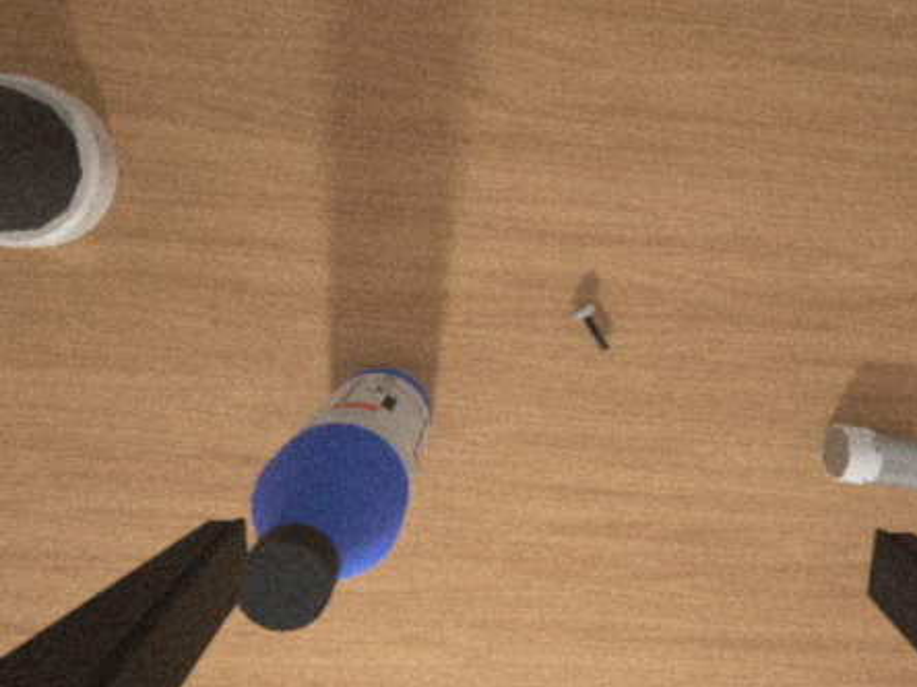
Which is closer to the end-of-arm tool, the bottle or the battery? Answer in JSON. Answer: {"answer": "bottle"}
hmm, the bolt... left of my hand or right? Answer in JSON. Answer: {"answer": "right"}
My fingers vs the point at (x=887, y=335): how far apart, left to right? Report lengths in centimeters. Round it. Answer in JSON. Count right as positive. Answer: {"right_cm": 22}
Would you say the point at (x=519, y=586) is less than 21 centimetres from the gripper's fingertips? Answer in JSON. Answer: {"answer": false}
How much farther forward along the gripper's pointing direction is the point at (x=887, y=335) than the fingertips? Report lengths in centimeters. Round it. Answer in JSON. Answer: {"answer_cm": 29}
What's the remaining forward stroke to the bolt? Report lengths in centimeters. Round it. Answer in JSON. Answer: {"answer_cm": 28}
